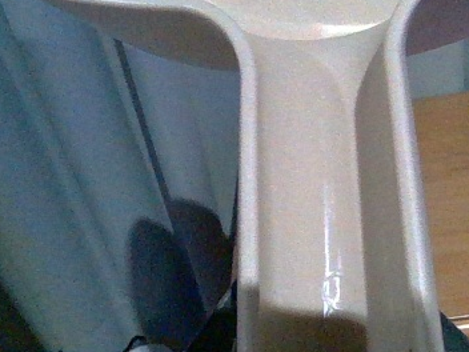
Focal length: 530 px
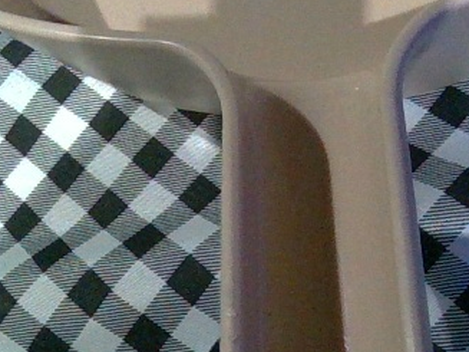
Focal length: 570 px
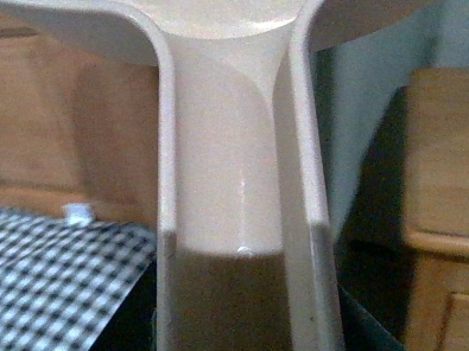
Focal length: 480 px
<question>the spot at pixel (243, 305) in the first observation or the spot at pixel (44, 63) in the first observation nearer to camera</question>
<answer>The spot at pixel (243, 305) in the first observation.</answer>
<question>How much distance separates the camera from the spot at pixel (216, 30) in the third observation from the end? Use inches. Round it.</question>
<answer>4 inches.</answer>
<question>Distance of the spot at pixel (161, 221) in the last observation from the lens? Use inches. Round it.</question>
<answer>3 inches.</answer>
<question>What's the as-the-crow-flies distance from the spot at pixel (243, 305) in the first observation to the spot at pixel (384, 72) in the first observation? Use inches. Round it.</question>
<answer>2 inches.</answer>
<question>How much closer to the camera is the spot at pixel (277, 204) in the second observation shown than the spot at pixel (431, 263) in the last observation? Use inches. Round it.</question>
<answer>16 inches.</answer>
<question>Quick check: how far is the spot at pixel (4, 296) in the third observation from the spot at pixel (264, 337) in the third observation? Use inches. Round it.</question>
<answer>19 inches.</answer>
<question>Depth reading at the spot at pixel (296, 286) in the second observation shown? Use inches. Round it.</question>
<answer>3 inches.</answer>
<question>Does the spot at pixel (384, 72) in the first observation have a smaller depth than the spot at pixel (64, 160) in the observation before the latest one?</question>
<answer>Yes.</answer>
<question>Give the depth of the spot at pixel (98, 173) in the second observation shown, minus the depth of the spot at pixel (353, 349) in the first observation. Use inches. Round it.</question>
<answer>3 inches.</answer>
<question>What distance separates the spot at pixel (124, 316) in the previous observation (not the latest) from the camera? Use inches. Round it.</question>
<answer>6 inches.</answer>
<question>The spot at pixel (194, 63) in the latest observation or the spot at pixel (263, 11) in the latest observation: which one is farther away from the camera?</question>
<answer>The spot at pixel (263, 11) in the latest observation.</answer>
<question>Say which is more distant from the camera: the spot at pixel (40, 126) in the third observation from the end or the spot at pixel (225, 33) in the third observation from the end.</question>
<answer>The spot at pixel (40, 126) in the third observation from the end.</answer>
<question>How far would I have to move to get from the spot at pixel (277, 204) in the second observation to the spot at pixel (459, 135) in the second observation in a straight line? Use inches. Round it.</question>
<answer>3 inches.</answer>
